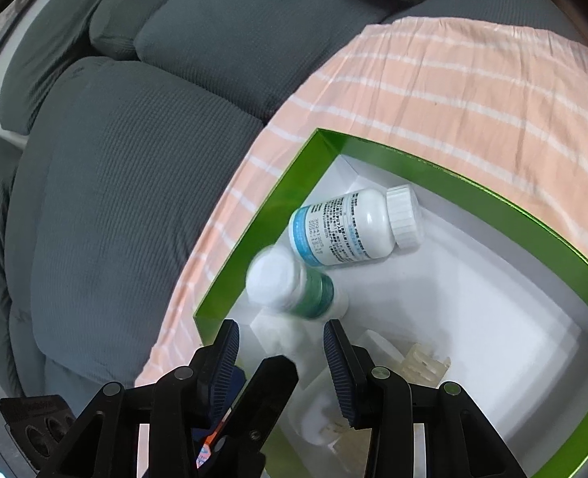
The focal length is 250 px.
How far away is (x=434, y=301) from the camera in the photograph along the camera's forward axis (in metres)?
0.14

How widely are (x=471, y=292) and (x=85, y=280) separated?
480 mm

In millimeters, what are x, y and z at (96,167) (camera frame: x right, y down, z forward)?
(-276, -109, 262)

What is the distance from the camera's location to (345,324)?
0.599ft

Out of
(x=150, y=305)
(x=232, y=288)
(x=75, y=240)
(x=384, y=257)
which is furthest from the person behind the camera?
(x=150, y=305)

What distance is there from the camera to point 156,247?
1.064ft

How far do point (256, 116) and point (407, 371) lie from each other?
15.22 inches

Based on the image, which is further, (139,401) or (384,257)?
(384,257)

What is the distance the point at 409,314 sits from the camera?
0.503ft

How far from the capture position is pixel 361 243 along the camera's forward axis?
0.15m

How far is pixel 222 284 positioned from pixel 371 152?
0.16 m

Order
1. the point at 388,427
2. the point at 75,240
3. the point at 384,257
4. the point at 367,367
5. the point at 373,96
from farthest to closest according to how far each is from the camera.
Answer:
the point at 75,240 > the point at 373,96 > the point at 384,257 > the point at 367,367 > the point at 388,427

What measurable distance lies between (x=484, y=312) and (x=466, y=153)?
125 millimetres

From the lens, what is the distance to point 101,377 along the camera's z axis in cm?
37.1

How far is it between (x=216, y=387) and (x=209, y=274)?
27.0 cm

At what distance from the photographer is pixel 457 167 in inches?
6.51

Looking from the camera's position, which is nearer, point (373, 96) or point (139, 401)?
point (139, 401)

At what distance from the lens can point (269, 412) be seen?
7.7 centimetres

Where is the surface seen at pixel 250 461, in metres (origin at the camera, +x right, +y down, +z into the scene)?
(-0.013, 0.073, 0.058)

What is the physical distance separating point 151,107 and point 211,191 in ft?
0.53

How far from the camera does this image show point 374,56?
251 mm

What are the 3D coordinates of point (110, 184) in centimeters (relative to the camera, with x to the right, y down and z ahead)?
(-25.4, -8.3, 27.6)

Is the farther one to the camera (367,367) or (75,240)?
(75,240)
